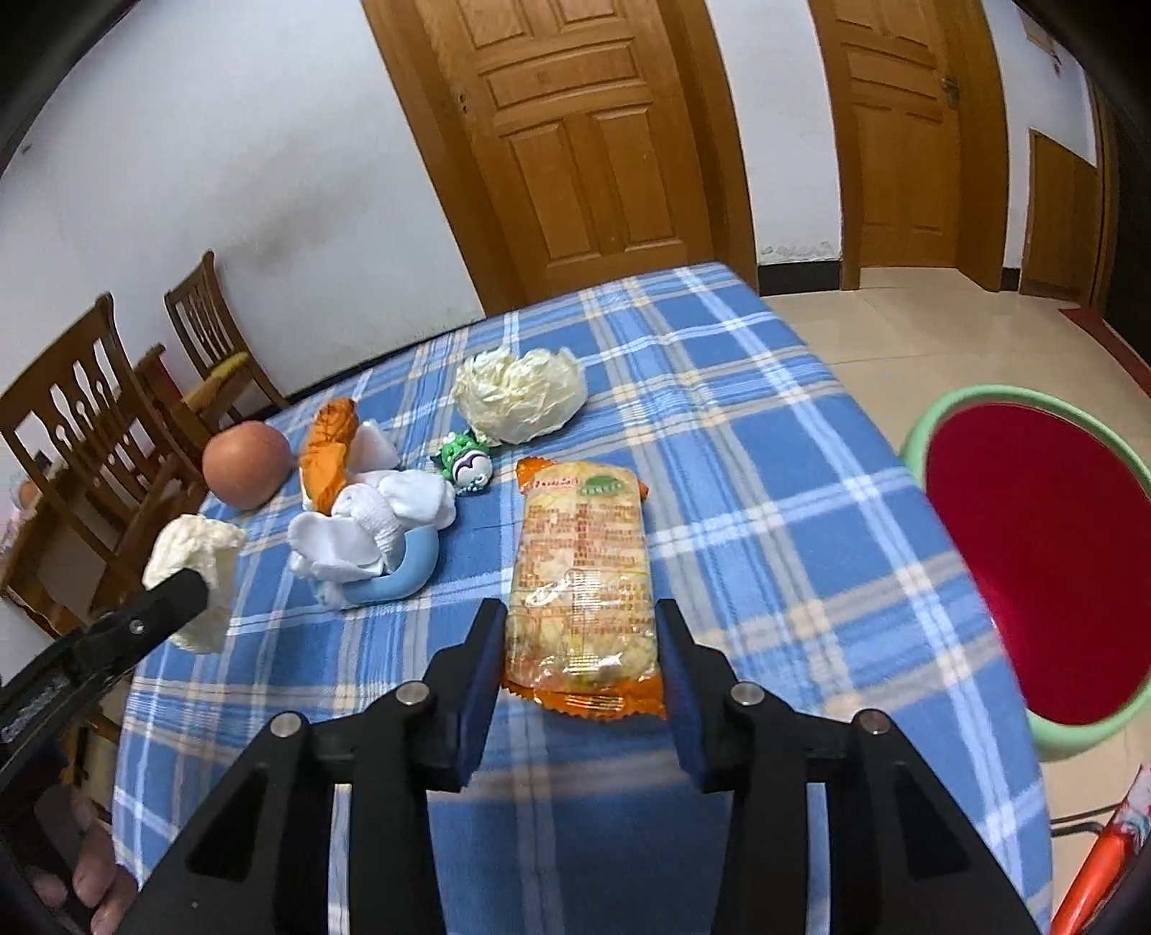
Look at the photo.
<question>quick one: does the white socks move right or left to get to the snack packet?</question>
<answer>Right.</answer>
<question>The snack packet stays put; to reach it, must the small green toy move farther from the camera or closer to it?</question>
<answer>Closer.</answer>
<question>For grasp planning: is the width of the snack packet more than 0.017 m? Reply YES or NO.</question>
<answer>YES.</answer>
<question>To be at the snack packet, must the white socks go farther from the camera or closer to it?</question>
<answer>Closer.</answer>
